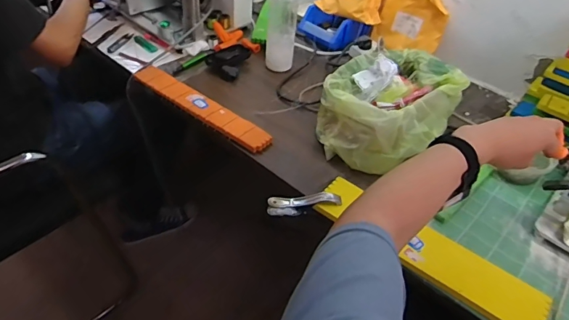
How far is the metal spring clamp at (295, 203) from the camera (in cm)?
67.7
